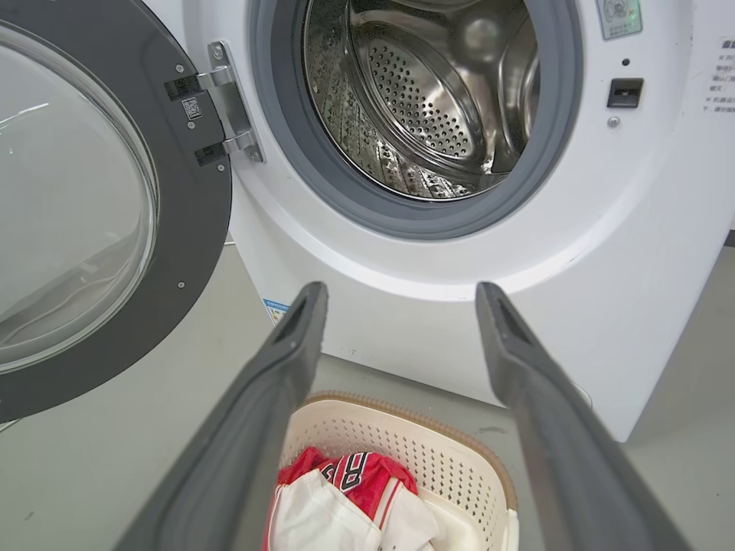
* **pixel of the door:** <190, 230>
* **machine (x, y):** <673, 230>
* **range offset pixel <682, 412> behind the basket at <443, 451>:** 3.2 inches
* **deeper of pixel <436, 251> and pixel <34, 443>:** pixel <34, 443>
